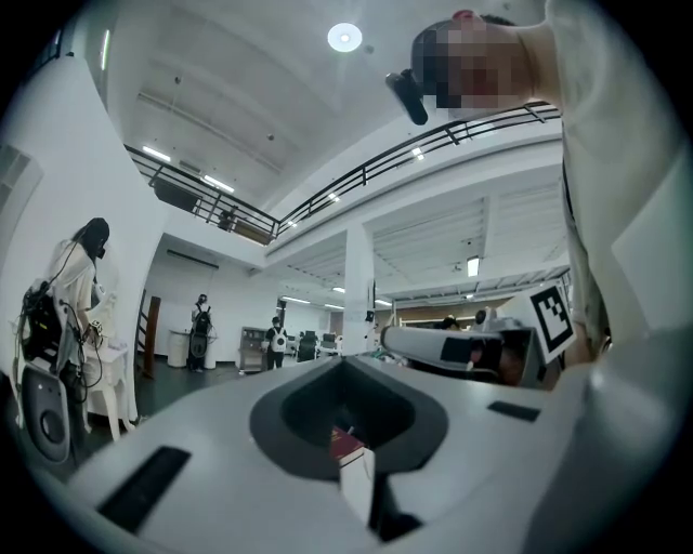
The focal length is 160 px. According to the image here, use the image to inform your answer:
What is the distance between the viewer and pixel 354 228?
184.4 centimetres

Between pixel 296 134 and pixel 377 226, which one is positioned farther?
pixel 296 134

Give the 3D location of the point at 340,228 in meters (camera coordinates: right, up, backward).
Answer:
(-0.088, 0.610, -2.000)

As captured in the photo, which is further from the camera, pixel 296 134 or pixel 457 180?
pixel 296 134

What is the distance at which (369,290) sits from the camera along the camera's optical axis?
163.9 cm

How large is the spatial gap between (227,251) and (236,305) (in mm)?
1532

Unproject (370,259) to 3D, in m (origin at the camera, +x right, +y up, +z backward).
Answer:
(0.260, 0.203, -1.801)

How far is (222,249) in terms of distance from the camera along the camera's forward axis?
2.534 metres

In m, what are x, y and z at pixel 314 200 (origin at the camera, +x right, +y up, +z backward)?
(-0.659, 1.533, -3.050)

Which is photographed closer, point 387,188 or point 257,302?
point 387,188

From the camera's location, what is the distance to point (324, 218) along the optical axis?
6.957 feet

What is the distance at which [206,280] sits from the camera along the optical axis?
2.794m

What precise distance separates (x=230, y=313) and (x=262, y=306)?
35.46 inches

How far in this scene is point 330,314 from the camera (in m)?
5.413

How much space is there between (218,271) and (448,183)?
14.244 feet

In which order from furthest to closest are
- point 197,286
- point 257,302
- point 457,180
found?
point 257,302 > point 197,286 > point 457,180

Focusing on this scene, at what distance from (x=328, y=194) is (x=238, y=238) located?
1.940 m

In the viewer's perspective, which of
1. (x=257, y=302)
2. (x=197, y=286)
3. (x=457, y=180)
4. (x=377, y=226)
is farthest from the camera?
(x=257, y=302)

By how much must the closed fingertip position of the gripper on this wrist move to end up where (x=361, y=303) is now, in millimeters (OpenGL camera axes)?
(120, -196, -1418)

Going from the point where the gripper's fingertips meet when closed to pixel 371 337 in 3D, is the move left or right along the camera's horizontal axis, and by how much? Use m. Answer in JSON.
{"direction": "right", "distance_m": 0.229}

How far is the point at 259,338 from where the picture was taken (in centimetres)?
385.1

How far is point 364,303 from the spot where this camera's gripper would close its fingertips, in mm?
1437

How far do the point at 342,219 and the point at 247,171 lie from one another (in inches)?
177.35

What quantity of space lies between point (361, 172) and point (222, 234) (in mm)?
2715

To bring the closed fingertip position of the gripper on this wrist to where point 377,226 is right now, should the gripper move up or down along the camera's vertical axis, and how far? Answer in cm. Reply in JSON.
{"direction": "up", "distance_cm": 65.7}

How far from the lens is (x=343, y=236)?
2.080 metres

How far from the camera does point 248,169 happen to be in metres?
4.031
